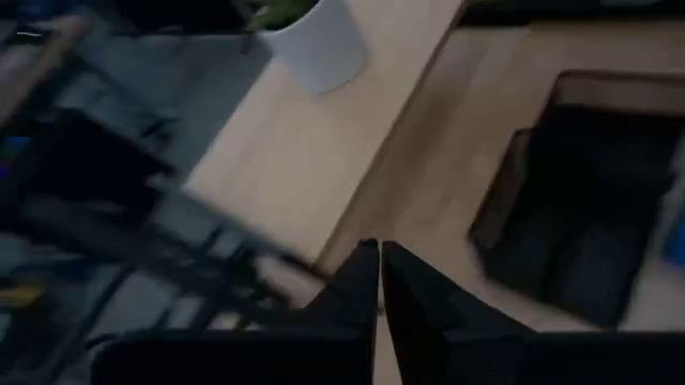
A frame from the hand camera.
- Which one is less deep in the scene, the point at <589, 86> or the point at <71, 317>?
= point at <589, 86>
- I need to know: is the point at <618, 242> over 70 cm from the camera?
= no
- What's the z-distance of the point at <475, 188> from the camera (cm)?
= 38.1
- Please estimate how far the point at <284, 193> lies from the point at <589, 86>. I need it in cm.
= 35.0
